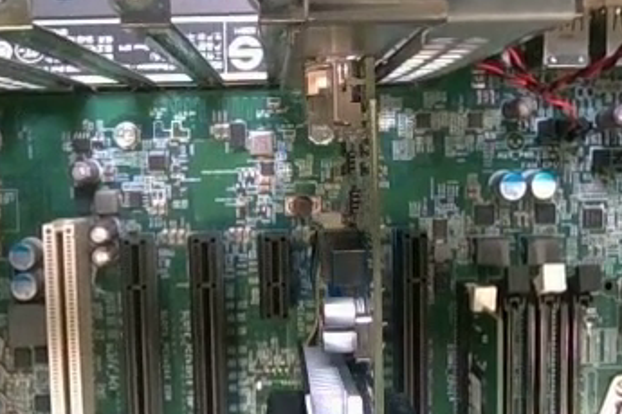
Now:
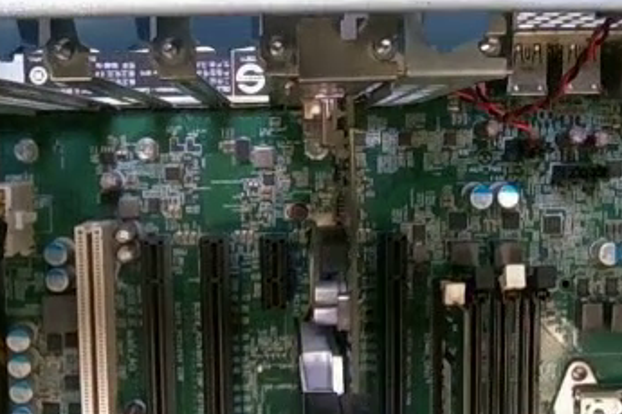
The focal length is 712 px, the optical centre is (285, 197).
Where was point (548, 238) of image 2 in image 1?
[588, 234]
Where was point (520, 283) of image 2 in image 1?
[559, 285]
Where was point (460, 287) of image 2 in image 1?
[491, 290]
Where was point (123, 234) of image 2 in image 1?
[99, 233]
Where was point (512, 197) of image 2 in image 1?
[548, 186]
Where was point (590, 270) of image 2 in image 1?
out of view
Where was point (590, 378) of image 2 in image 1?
out of view
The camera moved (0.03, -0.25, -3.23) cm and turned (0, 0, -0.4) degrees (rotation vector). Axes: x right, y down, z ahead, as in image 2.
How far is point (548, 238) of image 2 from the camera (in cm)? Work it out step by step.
Match in image 1: (588, 234)
Lens distortion: small
With the camera's turn undone = (588, 234) rotated by (0, 0, 0.4) degrees = (588, 236)
Disparity in x = 588 - 548 = 40 px
Pixels from centre = 588 - 285 = 303 px
Depth = (focal length * move right - pixels from centre * move ahead) / disparity = (712 * 0.03 - 303 * (-3.23)) / 40 = (21.36 - (-978.69)) / 40 = 1000.05 / 40 = 25.0 cm
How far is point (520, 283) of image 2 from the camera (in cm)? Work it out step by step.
Match in image 1: (559, 285)
Lens distortion: small
With the camera's turn undone = (559, 285) rotated by (0, 0, 0.4) degrees = (558, 287)
Disparity in x = 558 - 520 = 38 px
Pixels from centre = 558 - 285 = 273 px
Depth = (focal length * move right - pixels from centre * move ahead) / disparity = (712 * 0.03 - 273 * (-3.23)) / 38 = (21.36 - (-881.79)) / 38 = 903.15 / 38 = 23.8 cm
